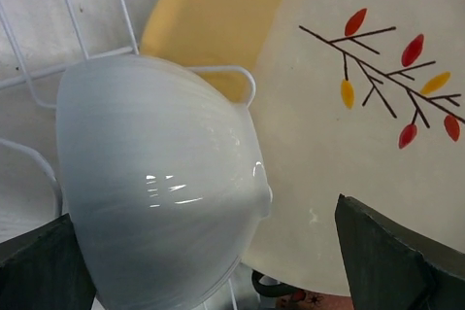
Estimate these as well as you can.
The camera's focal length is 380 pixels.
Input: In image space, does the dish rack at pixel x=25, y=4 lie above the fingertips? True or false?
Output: True.
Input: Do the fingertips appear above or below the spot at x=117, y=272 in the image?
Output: Above.
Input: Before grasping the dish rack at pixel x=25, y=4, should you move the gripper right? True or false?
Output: False.
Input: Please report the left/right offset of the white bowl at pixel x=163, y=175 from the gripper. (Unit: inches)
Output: 0.6 inches to the left.
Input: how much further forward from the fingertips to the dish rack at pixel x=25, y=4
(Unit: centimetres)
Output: Approximately 9.9 centimetres.
